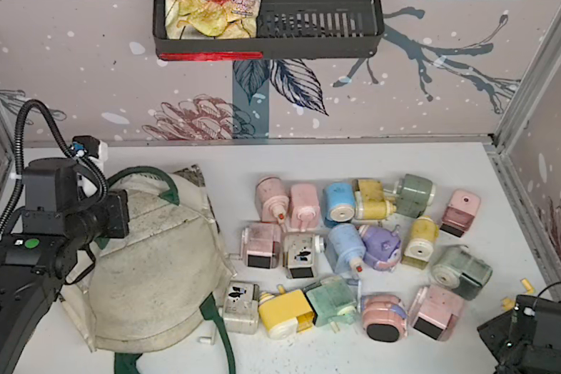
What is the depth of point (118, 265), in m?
1.025
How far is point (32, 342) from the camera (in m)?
0.932
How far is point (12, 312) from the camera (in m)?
0.509
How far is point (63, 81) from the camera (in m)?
1.157
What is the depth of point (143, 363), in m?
0.893
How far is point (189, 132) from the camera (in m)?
1.262
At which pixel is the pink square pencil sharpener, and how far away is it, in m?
(460, 210), 1.031 m
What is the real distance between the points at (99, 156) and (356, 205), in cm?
55.2
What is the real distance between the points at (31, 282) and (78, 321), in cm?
37.0
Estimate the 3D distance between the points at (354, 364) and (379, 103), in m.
0.602
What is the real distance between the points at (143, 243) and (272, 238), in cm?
25.9
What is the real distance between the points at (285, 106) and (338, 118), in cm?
13.3
